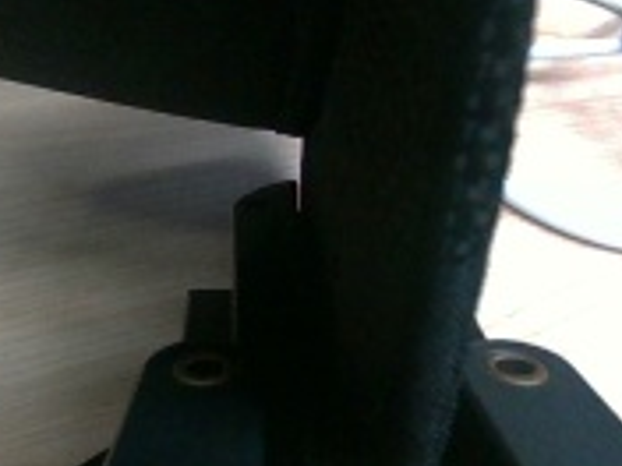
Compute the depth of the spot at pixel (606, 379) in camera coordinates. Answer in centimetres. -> 20.8 centimetres
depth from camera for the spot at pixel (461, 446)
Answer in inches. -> 3.0 inches
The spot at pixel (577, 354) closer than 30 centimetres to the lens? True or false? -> true
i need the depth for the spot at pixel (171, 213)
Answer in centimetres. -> 20.6 centimetres
